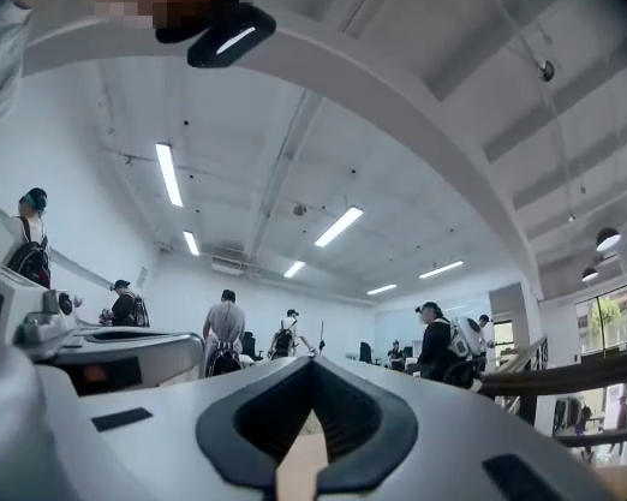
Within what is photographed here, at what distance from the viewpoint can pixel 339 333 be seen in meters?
6.211

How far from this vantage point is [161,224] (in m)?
4.107

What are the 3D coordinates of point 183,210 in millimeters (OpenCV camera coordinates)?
(-3064, -992, 3717)

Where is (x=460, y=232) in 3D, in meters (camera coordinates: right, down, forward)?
(3.645, -0.512, 3.821)

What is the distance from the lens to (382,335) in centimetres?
624.8

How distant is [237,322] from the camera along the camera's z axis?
1.954 metres

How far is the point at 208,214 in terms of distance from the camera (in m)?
3.885

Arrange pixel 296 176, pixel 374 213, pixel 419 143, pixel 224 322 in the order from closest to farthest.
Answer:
pixel 419 143
pixel 224 322
pixel 296 176
pixel 374 213

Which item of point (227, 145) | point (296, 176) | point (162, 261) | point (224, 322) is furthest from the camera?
point (162, 261)

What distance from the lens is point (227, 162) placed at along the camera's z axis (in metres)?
2.657

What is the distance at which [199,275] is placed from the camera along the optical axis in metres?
5.267

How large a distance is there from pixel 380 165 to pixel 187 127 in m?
2.952

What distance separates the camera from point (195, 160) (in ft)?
8.450

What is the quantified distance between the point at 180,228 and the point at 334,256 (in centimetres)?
460.7

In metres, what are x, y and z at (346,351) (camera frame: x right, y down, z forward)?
(1.242, 3.705, 6.028)

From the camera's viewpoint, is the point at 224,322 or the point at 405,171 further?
the point at 405,171

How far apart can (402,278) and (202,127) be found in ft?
22.744

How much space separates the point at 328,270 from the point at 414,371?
17.045 ft

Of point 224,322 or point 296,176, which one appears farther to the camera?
point 296,176

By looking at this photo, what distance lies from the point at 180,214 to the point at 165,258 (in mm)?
2329

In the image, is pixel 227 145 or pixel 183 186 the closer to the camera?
pixel 227 145

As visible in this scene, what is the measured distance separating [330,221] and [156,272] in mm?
5646

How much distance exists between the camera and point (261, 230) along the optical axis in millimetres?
4356
